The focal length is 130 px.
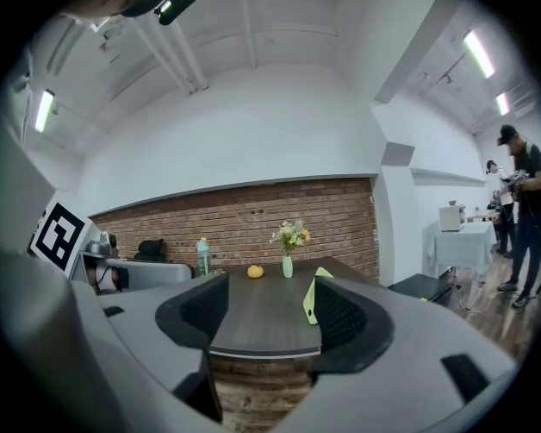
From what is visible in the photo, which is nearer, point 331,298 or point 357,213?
point 331,298

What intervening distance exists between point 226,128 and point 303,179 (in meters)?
0.86

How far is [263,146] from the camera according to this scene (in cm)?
99.9

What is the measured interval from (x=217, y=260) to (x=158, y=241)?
0.60 metres

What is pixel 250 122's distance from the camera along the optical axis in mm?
1025

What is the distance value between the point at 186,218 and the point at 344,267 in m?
1.37

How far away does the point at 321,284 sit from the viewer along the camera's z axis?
82 mm

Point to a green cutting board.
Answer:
(311, 301)

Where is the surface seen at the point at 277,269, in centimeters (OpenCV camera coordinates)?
(5.2, 38.1, 89.9)

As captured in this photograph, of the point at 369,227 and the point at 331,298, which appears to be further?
the point at 369,227

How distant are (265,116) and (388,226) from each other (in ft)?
4.80

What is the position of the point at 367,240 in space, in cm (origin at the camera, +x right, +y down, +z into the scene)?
(89.0, 22.2, 103.1)

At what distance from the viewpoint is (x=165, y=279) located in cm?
10.6

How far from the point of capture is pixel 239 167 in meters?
0.99

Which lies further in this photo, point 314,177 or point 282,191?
point 282,191

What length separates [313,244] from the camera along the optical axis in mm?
1054

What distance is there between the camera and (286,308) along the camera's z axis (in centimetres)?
43.6

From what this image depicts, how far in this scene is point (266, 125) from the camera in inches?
39.96
